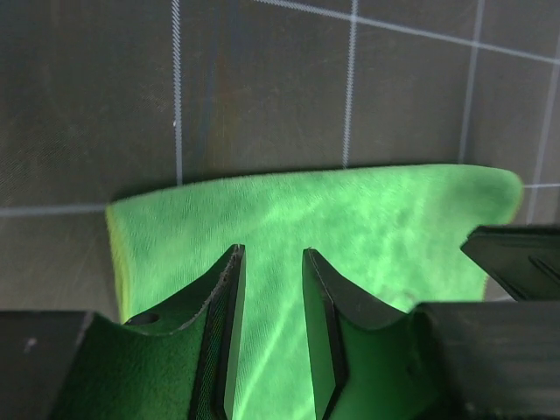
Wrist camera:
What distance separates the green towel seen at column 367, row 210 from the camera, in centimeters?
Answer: 23.7 cm
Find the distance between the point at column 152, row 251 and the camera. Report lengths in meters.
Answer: 0.183 m
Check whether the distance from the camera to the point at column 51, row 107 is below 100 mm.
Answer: No
